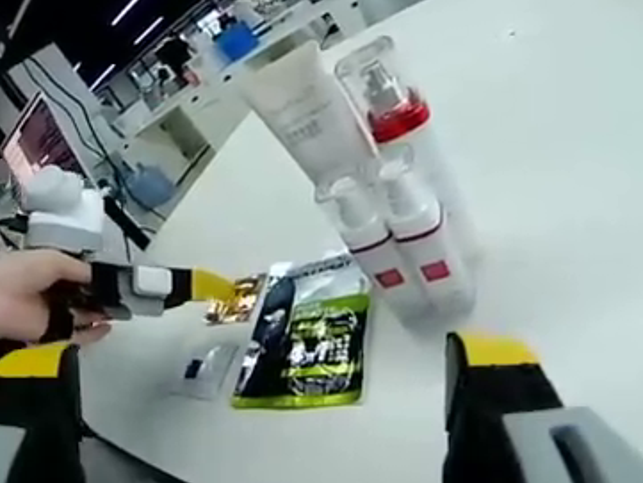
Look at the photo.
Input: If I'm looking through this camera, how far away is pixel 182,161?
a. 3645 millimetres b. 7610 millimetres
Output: a
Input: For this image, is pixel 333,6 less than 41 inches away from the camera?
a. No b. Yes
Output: a
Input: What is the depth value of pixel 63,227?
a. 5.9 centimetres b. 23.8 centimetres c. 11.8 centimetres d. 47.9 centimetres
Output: b
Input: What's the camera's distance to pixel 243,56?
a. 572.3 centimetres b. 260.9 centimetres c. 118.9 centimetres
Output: b
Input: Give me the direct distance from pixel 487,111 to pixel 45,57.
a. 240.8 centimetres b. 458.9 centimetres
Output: b
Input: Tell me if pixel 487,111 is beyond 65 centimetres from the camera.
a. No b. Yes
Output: a
